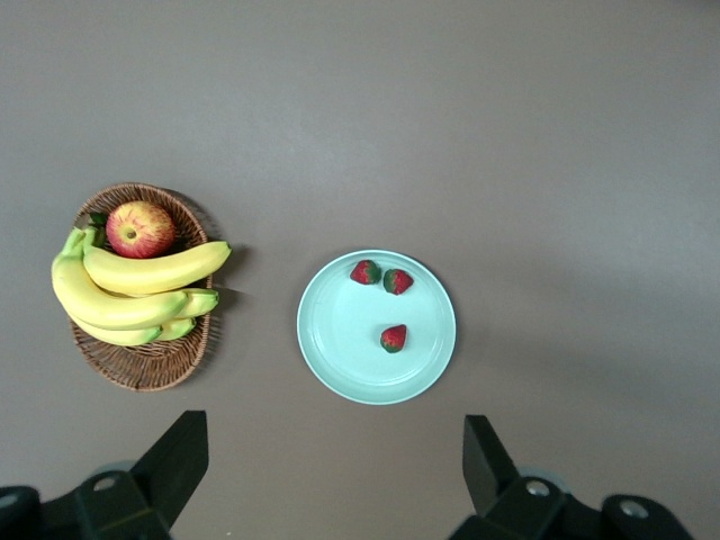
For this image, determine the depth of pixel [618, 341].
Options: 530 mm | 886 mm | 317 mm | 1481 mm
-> 530 mm
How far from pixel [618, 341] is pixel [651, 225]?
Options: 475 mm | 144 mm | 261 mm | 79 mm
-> 144 mm
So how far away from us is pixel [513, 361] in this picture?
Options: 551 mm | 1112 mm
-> 551 mm
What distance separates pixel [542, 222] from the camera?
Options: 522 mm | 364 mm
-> 522 mm
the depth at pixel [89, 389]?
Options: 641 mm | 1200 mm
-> 641 mm
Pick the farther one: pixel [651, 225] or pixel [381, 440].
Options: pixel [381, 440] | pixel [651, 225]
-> pixel [381, 440]
